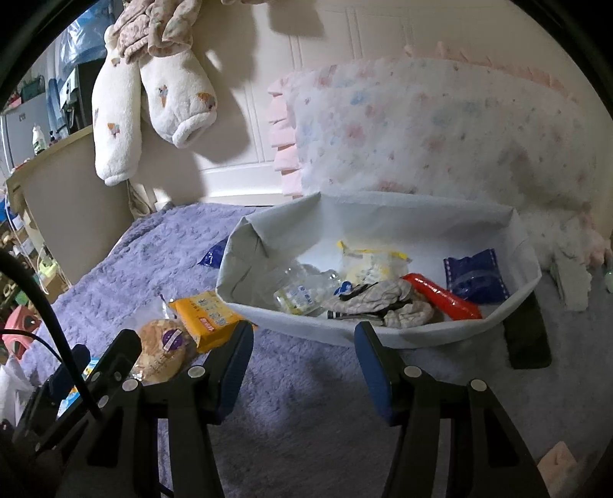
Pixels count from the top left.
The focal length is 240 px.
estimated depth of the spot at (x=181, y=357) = 9.0 in
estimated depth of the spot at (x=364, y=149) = 10.3 in
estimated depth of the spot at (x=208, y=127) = 16.5 in
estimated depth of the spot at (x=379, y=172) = 10.6 in
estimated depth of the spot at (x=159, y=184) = 21.9 in
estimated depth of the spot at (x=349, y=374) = 8.3 in
